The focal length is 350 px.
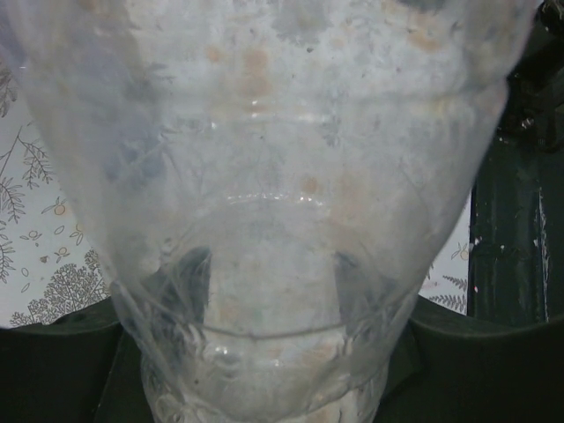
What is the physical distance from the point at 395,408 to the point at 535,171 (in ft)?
1.225

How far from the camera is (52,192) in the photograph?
284mm

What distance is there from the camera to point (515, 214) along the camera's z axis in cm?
32.7

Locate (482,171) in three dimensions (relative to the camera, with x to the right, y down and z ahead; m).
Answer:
(0.206, -0.043, 0.340)

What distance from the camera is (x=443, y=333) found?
0.063 meters

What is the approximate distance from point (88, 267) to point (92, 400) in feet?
0.763

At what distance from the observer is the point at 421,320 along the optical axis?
2.92 inches

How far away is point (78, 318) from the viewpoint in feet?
0.249

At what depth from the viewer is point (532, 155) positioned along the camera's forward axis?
0.354 m

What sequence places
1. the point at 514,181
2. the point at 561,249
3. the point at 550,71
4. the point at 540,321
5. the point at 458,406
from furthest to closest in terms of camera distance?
the point at 550,71 > the point at 514,181 > the point at 561,249 > the point at 540,321 > the point at 458,406

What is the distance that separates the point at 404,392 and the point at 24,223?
0.305 m

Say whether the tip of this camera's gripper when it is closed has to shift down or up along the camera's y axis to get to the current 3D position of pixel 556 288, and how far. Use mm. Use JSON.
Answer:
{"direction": "down", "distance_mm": 47}

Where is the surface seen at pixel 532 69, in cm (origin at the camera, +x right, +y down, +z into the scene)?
(27.6, -15.6, 36.6)

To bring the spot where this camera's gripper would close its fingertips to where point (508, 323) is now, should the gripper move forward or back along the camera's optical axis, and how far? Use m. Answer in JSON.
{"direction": "forward", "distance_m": 0.139}

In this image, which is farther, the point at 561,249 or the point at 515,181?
the point at 515,181

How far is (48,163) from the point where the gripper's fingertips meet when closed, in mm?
248

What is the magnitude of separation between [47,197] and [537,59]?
0.489 meters

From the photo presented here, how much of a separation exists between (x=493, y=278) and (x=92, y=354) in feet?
1.089

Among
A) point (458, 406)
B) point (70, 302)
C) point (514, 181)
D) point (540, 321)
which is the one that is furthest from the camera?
point (514, 181)

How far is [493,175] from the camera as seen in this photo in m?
0.340

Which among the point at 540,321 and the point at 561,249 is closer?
the point at 540,321

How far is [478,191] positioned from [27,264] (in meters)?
0.398

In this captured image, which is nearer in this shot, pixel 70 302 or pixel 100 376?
pixel 100 376

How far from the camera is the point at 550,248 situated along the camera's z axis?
0.314m

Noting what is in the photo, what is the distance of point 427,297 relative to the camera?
285 mm

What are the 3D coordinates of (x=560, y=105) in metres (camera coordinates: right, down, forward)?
(0.314, -0.121, 0.377)

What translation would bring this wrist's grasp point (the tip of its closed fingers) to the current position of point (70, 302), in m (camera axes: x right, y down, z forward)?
(-0.151, 0.048, 0.106)
